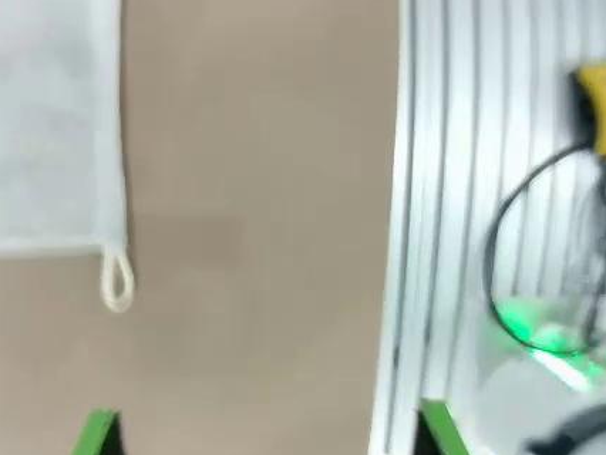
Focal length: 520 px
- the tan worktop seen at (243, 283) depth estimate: 314mm
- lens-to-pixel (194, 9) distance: 276mm
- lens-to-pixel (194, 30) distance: 278mm
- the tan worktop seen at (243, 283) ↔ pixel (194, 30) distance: 154mm
